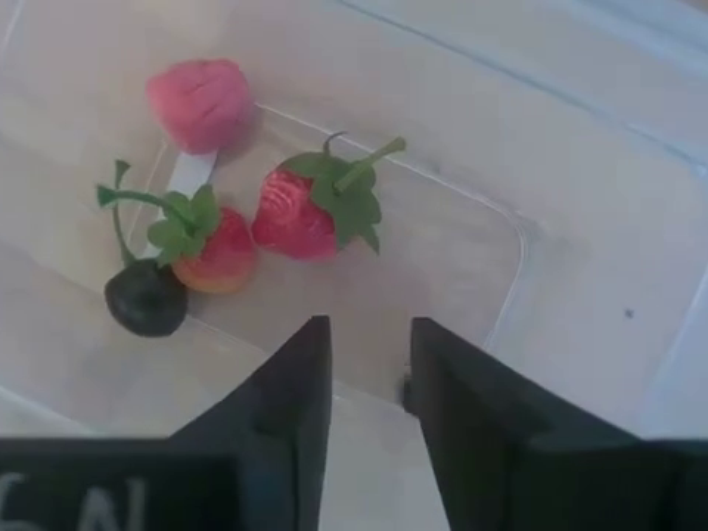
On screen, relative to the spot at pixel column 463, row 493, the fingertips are higher.
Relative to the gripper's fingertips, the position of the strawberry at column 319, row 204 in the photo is higher.
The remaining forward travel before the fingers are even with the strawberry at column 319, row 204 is 3cm.
